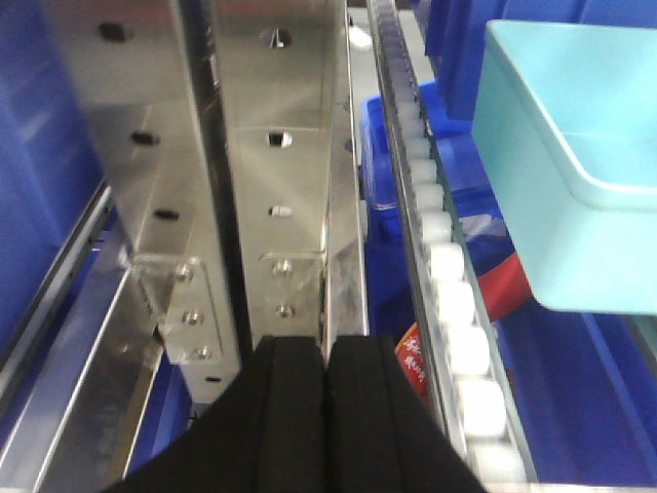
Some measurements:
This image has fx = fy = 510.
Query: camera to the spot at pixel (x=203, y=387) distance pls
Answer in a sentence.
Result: From the viewpoint of this photo, the spot at pixel (x=203, y=387) is 41.4 cm away.
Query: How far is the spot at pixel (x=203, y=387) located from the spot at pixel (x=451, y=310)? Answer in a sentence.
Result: distance from the spot at pixel (x=203, y=387) to the spot at pixel (x=451, y=310) is roughly 21.8 cm
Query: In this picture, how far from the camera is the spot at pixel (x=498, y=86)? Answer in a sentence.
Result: The scene depth at the spot at pixel (x=498, y=86) is 37.6 cm.
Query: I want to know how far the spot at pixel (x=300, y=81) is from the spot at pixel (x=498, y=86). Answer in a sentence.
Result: In the real scene, the spot at pixel (x=300, y=81) and the spot at pixel (x=498, y=86) are separated by 21.4 cm, point to point.
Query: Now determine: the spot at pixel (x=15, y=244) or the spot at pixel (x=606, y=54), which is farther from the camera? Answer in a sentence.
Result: Between the spot at pixel (x=15, y=244) and the spot at pixel (x=606, y=54), the greater distance from the camera belongs to the spot at pixel (x=606, y=54).
